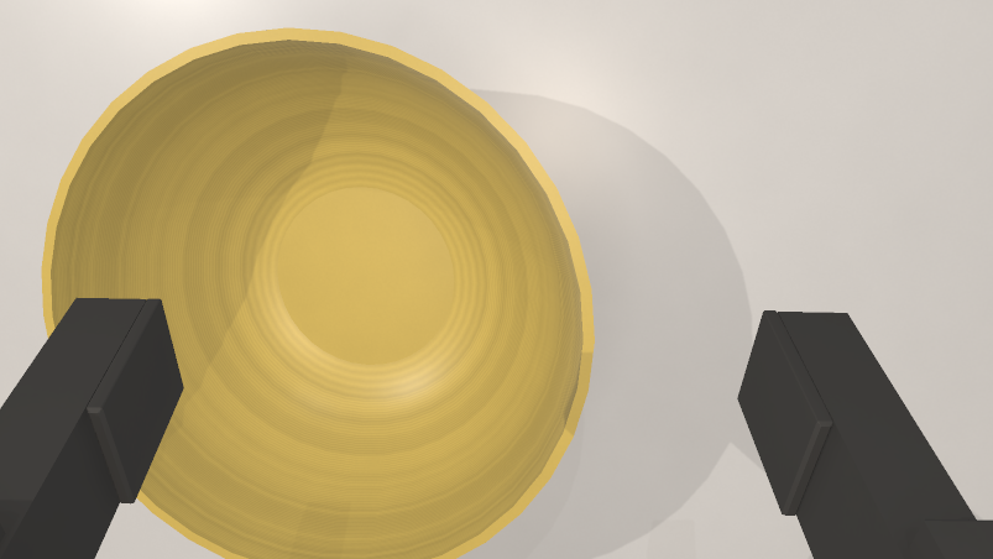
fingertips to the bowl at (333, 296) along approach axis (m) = 0.125
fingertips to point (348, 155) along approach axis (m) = 0.141
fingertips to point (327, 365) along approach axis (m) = 0.115
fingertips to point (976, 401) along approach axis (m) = 0.088
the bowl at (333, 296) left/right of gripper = left
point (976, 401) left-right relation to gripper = right
